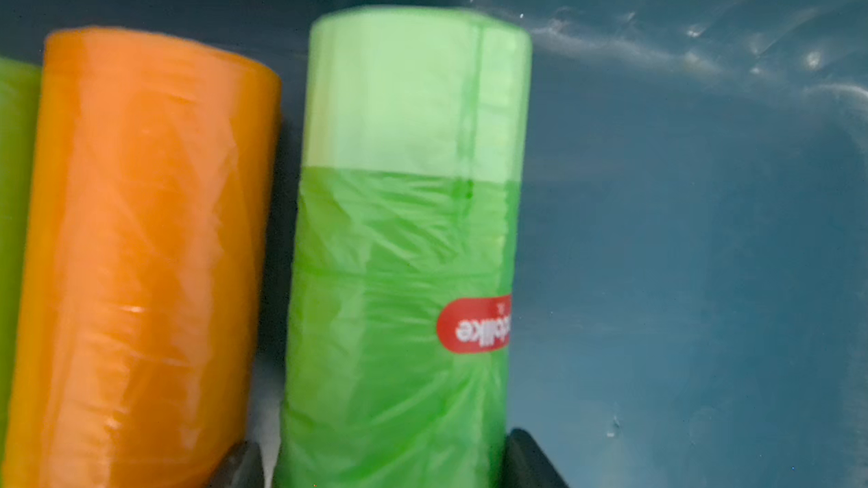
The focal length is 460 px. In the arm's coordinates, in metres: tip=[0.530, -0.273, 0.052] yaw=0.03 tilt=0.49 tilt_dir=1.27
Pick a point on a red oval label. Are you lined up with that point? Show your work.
Red oval label: pixel (475, 327)
Where the gripper would land: (374, 443)
Gap right in the picture ≈ 0.014 m
Gap up in the picture ≈ 0.028 m
Picture right, in the arm's axes = (cos(yaw), sin(yaw)) = (cos(0.03), sin(0.03)) = (1.000, 0.030)
Picture up, in the arm's axes = (-sin(yaw), cos(yaw)) = (-0.030, 1.000)
Move = gap right × picture right + gap up × picture up = 0.014 × (1.000, 0.030) + 0.028 × (-0.030, 1.000) = (0.013, 0.028) m
Goal = tip + move = (0.530, -0.273) + (0.013, 0.028) = (0.543, -0.245) m
Distance to move = √(0.013² + 0.028²) = 0.031 m
Lined up (within 0.02 m)? 0.031 ≥ 0.02, so no
